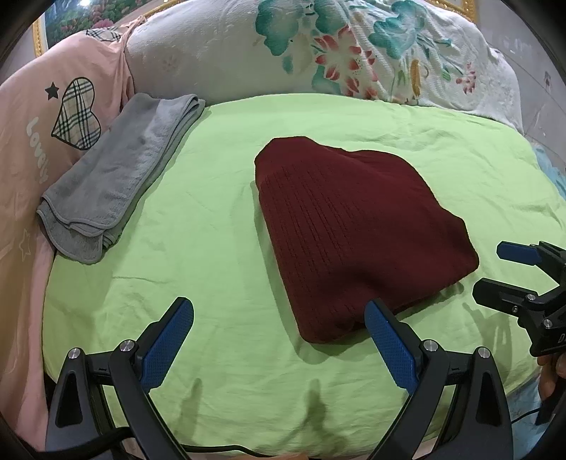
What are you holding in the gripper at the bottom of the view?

Nothing; the gripper is open and empty.

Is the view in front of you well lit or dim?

The view is brightly and fairly evenly lit.

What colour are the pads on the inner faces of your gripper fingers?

The pads are dark blue.

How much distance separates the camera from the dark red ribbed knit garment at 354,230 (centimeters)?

It's 18.3 centimetres away.

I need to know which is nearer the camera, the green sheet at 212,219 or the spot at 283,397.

The spot at 283,397 is nearer.

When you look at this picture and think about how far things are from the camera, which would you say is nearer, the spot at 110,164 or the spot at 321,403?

The spot at 321,403.

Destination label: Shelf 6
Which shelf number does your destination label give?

Shelf 6

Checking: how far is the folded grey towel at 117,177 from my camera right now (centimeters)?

The folded grey towel at 117,177 sits about 33.3 centimetres away.

